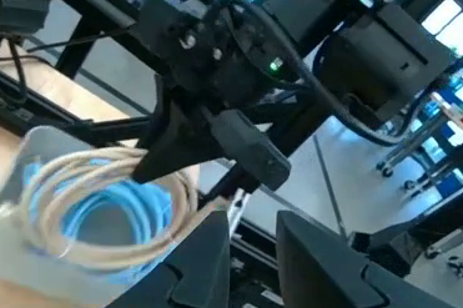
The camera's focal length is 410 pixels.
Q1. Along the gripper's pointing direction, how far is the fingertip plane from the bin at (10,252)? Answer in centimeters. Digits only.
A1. 20.8

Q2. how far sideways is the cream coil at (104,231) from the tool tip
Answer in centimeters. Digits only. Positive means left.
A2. 11.5

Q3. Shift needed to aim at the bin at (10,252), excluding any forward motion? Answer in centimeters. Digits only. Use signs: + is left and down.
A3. (19.0, 14.9)

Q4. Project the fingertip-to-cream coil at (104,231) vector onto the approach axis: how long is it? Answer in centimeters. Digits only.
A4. 24.2

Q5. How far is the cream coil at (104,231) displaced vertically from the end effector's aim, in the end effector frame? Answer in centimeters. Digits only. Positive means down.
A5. 14.8

